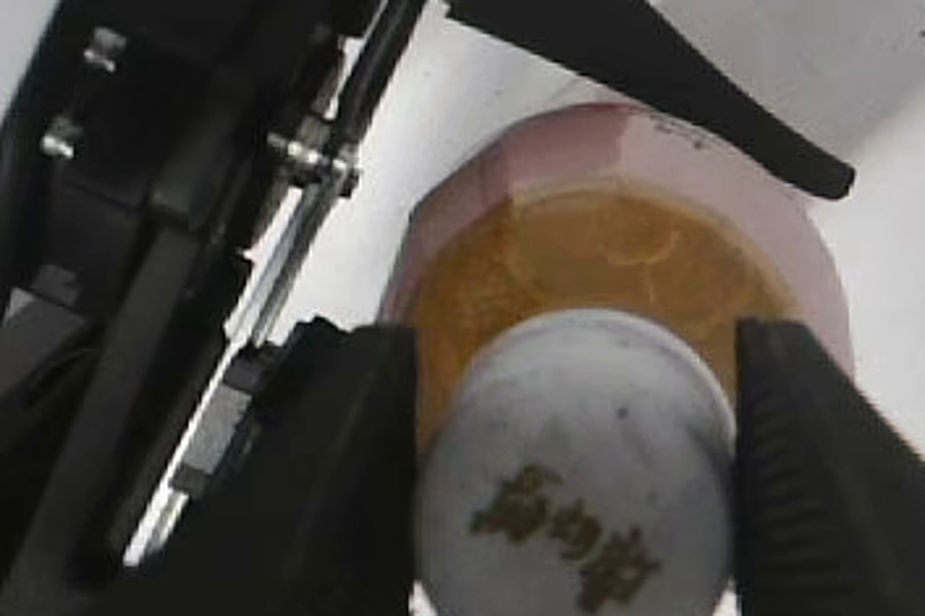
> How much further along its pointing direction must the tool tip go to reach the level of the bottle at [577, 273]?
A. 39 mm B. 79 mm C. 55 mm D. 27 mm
D.
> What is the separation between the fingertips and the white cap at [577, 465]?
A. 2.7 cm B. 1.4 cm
B.
